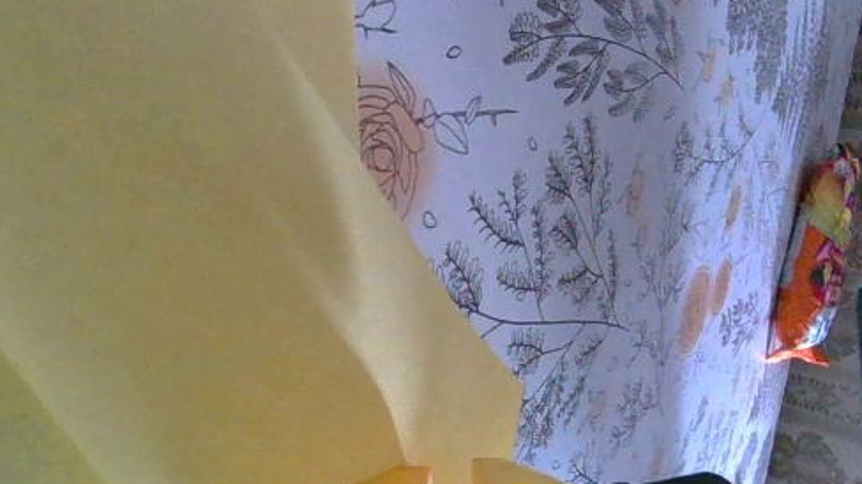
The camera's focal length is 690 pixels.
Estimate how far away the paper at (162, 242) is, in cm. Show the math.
True size ≈ 4.4 cm
Opposite edges: (9, 361), (329, 113)
Size in the image = √((329 − 9)² + (361 − 113)²) = 405 px
Depth = focal length × true size ÷ size in the image = 690 × 4.4 ÷ 405 = 7.5 cm
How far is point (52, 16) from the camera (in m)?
0.062
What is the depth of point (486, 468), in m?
0.086
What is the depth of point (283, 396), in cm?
9.1
